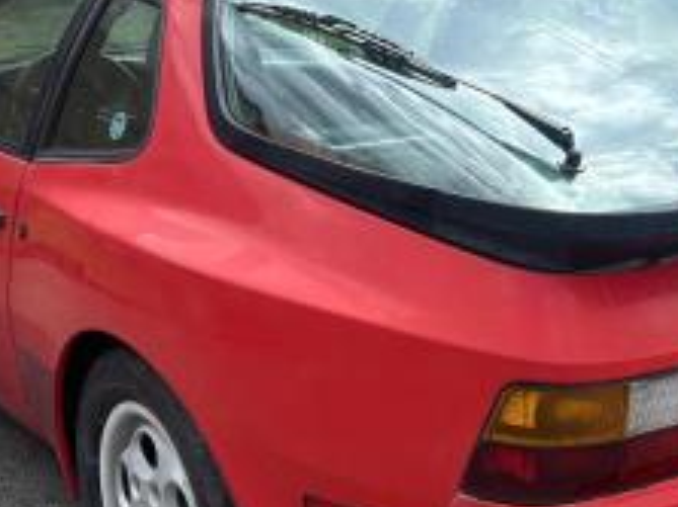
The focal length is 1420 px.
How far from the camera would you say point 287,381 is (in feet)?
7.68

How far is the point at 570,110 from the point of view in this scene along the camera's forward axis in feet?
8.65

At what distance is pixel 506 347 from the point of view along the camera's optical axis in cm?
207

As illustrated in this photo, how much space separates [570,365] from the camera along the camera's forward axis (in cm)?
204

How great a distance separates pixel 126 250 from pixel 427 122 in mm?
622

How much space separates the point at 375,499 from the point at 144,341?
2.04 ft

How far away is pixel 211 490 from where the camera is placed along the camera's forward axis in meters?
2.57

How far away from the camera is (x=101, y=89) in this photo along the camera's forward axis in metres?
3.11

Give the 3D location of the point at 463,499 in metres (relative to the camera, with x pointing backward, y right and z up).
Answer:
(-2.16, 0.19, -0.38)

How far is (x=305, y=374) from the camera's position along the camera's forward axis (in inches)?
90.9

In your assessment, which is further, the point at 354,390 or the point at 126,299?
the point at 126,299

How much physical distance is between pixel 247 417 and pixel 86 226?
0.65 metres

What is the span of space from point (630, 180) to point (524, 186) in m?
0.20

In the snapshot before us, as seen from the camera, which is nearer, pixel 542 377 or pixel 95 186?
pixel 542 377

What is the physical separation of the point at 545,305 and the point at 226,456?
70 centimetres

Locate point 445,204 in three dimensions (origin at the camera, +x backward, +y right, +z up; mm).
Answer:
(-2188, 165, 74)

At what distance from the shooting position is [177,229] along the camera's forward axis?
2648 mm

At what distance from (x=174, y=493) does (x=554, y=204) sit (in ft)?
3.29

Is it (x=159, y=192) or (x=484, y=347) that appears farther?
(x=159, y=192)

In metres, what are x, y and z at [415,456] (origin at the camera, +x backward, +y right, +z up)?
(-2.19, 0.12, -0.32)

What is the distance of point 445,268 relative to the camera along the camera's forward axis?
2.19 m
